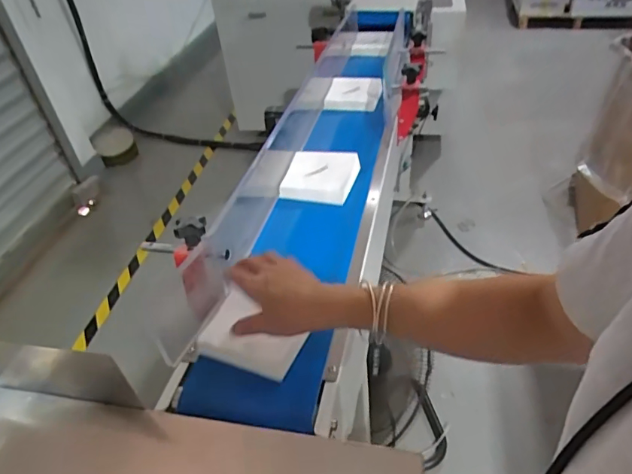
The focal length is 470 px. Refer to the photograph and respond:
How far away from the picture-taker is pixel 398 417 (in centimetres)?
127.7

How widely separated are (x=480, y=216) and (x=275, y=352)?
171.8 centimetres

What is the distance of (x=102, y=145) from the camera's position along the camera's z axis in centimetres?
252.4

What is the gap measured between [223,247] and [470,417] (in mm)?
982

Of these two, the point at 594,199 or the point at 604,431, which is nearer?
the point at 604,431

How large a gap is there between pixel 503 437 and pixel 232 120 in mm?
2205

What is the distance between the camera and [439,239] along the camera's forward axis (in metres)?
1.959

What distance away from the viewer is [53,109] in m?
2.222

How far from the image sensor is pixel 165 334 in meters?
1.644

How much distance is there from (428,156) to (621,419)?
7.208 feet

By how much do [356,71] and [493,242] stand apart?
3.568ft

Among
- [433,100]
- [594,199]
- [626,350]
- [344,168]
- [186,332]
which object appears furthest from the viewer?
[433,100]

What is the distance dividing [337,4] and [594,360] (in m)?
1.893

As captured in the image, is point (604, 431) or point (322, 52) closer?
point (604, 431)

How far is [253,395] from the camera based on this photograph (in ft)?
1.785

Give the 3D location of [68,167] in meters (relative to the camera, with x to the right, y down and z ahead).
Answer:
(-1.127, -0.317, 2.188)

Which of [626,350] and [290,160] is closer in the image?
[626,350]

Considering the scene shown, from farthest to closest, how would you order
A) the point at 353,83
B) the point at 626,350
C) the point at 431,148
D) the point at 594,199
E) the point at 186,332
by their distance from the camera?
the point at 431,148 > the point at 594,199 > the point at 186,332 > the point at 353,83 > the point at 626,350

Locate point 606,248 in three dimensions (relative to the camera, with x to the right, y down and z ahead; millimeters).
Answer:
(183, 7, 292)

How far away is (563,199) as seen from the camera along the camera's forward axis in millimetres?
2069

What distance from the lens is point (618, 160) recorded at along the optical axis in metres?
1.557

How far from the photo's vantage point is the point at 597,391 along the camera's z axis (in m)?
0.231

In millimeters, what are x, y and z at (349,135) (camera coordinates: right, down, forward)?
(73, -220, 1017)
